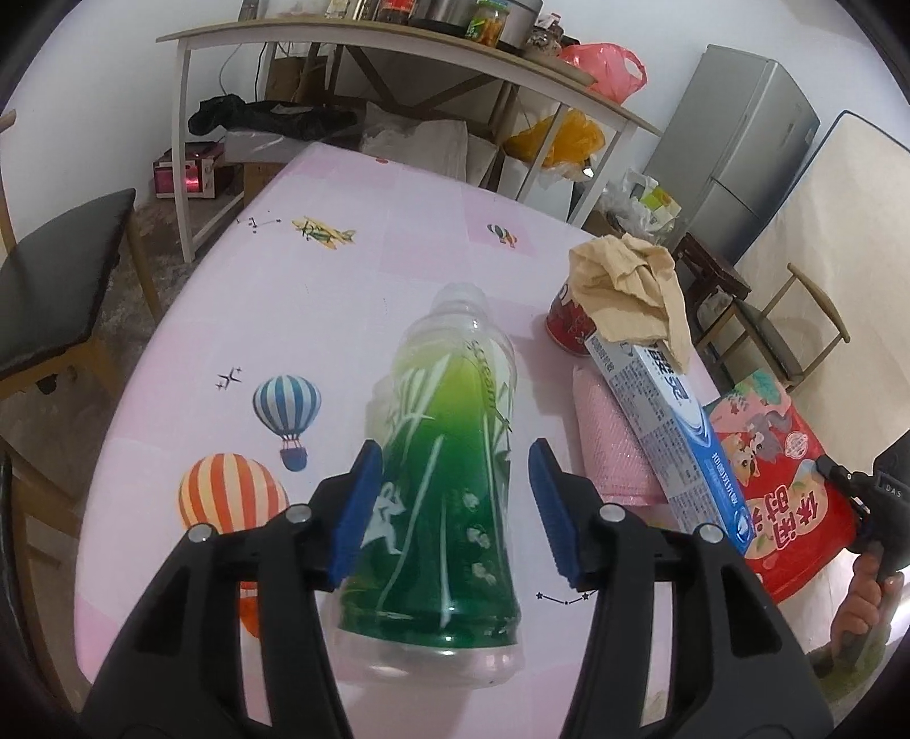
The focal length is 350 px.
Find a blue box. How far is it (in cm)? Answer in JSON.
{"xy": [668, 419], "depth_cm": 19.3}
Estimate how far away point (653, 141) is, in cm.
161.8
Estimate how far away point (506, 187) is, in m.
1.439
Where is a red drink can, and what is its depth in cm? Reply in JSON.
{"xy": [570, 324], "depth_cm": 28.6}
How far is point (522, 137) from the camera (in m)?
1.439
